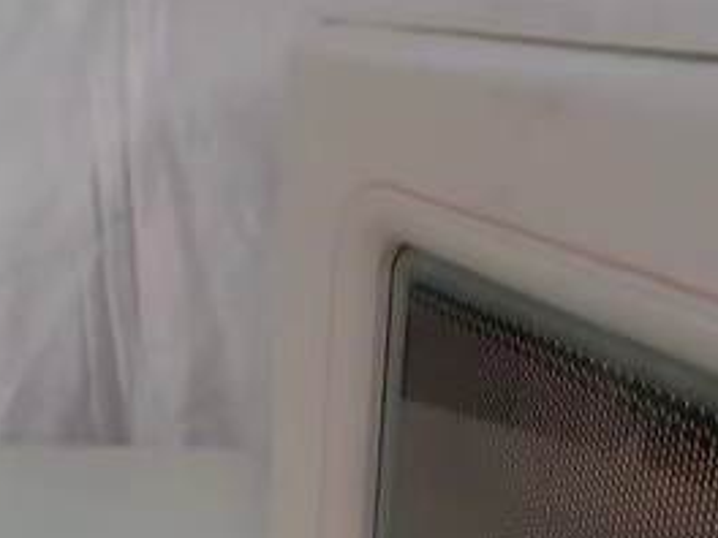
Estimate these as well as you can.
Input: Point [713, 300] — depth?
Output: It's 19.0 cm away.
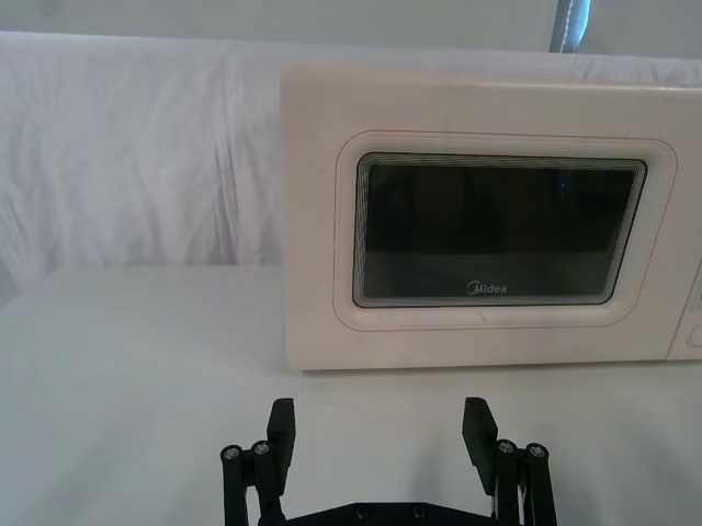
Input: Point [369, 275] — depth?
Output: It's 33.9 cm away.
